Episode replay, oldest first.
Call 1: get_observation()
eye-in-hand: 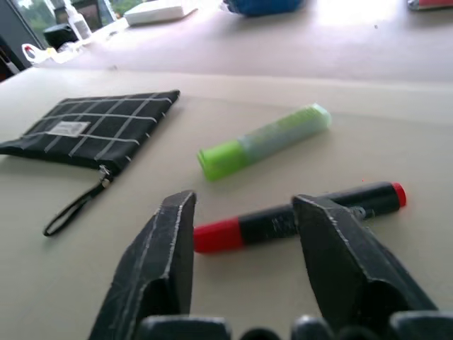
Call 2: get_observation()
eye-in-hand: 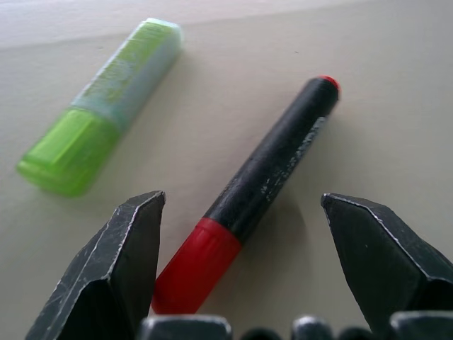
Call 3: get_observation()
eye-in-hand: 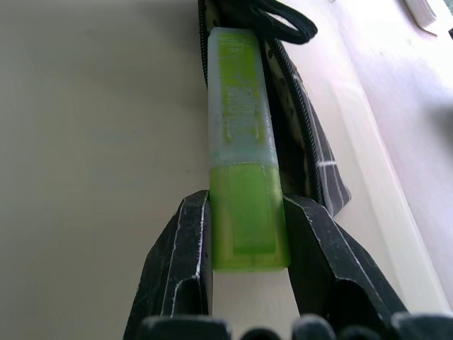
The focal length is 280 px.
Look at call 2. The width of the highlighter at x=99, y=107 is 2.6 cm.
